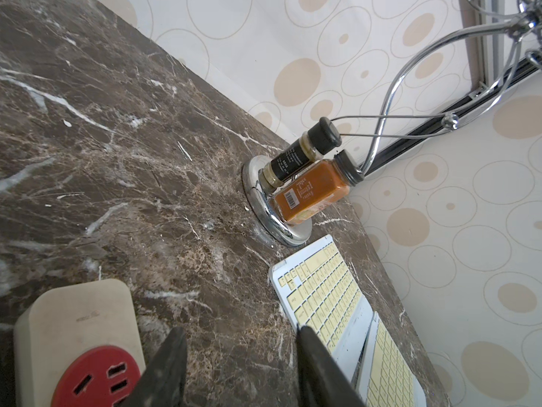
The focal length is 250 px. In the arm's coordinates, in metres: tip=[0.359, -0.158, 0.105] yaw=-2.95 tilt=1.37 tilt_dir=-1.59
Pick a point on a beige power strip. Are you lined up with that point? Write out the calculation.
Beige power strip: at (80, 317)
Where the gripper would land if lowered vertically: (123, 387)
Offset right in the picture ≈ -0.042 m
Offset up in the picture ≈ 0.015 m
Picture right, in the arm's axes = (cos(yaw), sin(yaw)) = (cos(-2.95), sin(-2.95)) = (-0.982, -0.190)
Picture up, in the arm's axes = (-sin(yaw), cos(yaw)) = (0.190, -0.982)
Move = offset right × picture right + offset up × picture up = -0.042 × (-0.982, -0.190) + 0.015 × (0.190, -0.982) = (0.044, -0.007) m
Target = tip + move = (0.359, -0.158) + (0.044, -0.007) = (0.403, -0.165) m
Distance to move = √(0.044² + (-0.007)²) = 0.045 m
Lined up (within 0.02 m)? 0.045 ≥ 0.02, so no
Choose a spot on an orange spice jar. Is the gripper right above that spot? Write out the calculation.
Orange spice jar: at (325, 183)
Where the gripper would land if lowered vertically: (123, 387)
Offset right in the picture ≈ 0.136 m
Offset up in the picture ≈ 0.194 m
Picture right, in the arm's axes = (cos(yaw), sin(yaw)) = (cos(-2.95), sin(-2.95)) = (-0.982, -0.190)
Picture up, in the arm's axes = (-sin(yaw), cos(yaw)) = (0.190, -0.982)
Move = offset right × picture right + offset up × picture up = 0.136 × (-0.982, -0.190) + 0.194 × (0.190, -0.982) = (-0.097, -0.216) m
Target = tip + move = (0.359, -0.158) + (-0.097, -0.216) = (0.262, -0.374) m
Distance to move = √((-0.097)² + (-0.216)²) = 0.237 m
Lined up (within 0.02 m)? 0.237 ≥ 0.02, so no
